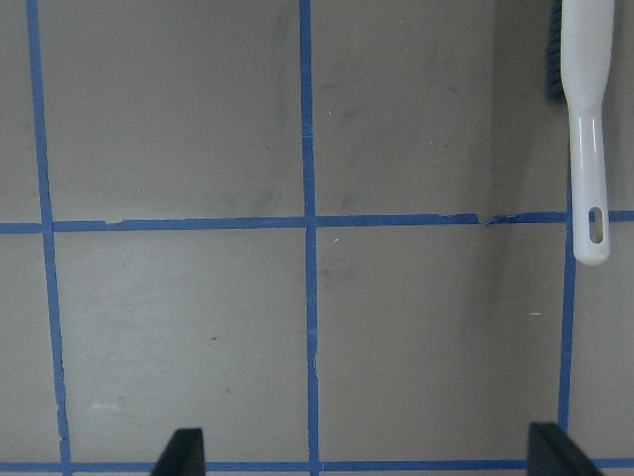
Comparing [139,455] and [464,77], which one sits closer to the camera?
[464,77]

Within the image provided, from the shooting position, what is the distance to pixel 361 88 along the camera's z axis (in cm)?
47.2

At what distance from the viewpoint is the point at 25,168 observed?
489 millimetres

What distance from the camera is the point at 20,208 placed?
0.494 meters

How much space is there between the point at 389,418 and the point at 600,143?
304 millimetres

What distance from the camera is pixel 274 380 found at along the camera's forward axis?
19.90 inches

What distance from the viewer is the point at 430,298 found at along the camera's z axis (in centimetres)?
49.2

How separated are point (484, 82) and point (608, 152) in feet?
0.418

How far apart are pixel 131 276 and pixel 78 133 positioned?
0.138 metres

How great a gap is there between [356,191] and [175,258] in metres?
0.178

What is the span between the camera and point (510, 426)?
1.651 ft

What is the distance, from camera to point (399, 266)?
1.604 feet

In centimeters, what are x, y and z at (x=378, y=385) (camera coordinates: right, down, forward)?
(5.8, 14.0, 50.3)

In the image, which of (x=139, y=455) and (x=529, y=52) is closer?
(x=529, y=52)

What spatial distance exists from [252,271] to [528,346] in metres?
0.267

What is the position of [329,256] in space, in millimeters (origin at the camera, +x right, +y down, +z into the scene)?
(11, 17, 490)

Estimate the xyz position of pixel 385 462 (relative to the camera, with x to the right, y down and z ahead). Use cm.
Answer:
(6.6, 21.8, 51.1)

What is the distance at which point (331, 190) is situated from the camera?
48.3cm

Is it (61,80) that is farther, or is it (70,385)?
(70,385)

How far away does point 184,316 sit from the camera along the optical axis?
0.501 m

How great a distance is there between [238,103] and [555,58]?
28.0 cm
